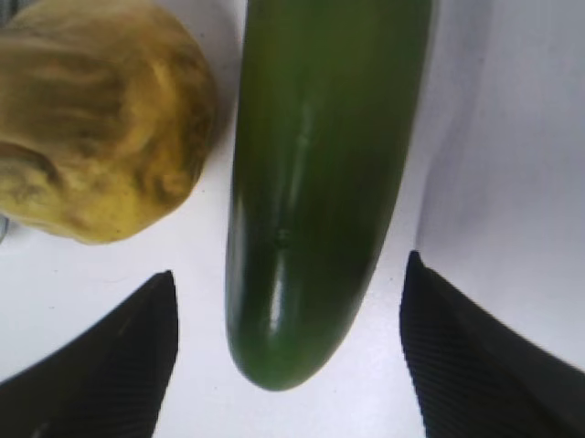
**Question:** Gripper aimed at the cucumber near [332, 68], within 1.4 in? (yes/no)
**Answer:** No

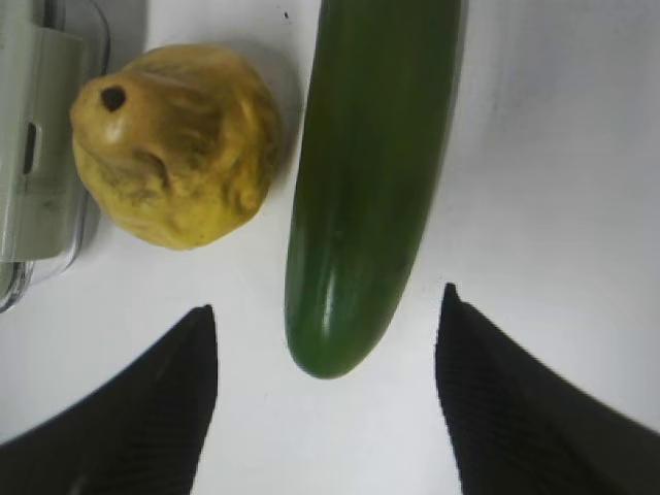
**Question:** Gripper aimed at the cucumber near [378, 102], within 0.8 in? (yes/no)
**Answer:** No

